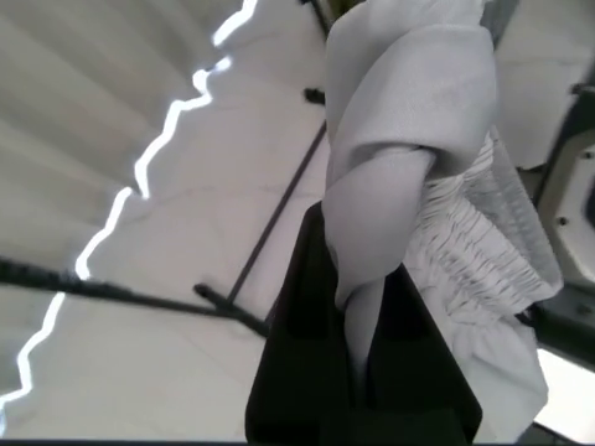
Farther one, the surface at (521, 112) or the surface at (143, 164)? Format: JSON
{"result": "surface at (143, 164)"}
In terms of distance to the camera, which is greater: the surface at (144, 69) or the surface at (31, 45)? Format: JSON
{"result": "surface at (144, 69)"}
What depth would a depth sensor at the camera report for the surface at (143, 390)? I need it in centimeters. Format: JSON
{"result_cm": 122}
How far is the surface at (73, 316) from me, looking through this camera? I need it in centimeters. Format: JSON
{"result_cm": 140}
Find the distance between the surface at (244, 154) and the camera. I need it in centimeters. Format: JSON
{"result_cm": 136}
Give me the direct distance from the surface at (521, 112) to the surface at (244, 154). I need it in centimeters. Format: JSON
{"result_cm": 84}
